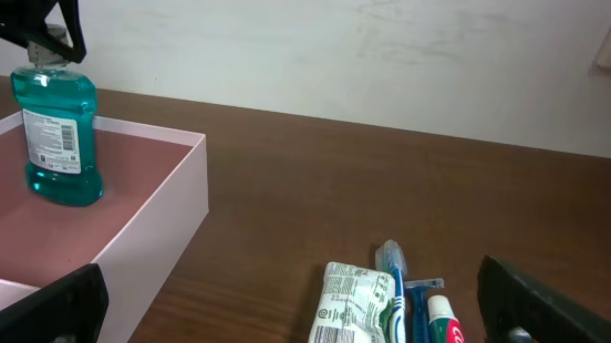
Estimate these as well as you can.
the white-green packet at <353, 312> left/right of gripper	right
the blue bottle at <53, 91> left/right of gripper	left
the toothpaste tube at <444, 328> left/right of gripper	right
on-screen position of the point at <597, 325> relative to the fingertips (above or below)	below
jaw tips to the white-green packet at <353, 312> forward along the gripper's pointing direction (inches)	4.2
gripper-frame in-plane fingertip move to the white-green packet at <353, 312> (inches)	right by 2.0 / down by 5.2
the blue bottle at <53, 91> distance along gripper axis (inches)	9.1
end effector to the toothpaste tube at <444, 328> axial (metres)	0.109
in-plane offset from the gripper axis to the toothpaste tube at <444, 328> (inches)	right by 4.7 / down by 5.9
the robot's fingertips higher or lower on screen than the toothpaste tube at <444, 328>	higher
